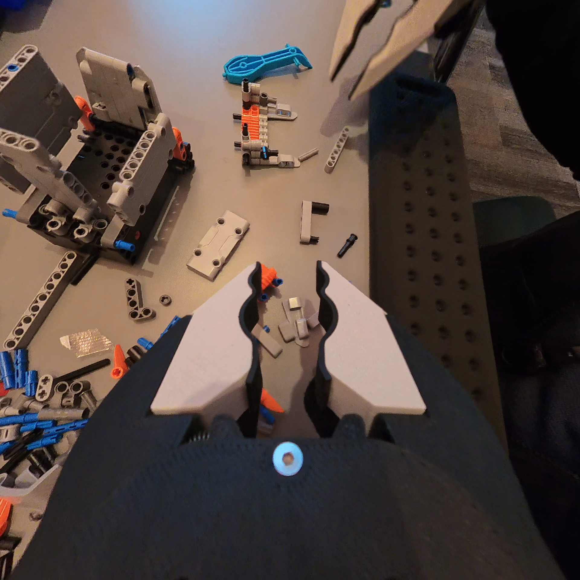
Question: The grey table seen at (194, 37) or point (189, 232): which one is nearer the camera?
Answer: point (189, 232)

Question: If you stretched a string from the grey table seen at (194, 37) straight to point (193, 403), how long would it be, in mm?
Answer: 356 mm

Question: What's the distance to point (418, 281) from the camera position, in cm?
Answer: 19.8 cm

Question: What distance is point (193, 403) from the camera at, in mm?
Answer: 63 mm

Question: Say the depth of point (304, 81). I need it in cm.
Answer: 26.2 cm

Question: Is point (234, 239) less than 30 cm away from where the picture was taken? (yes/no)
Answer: yes

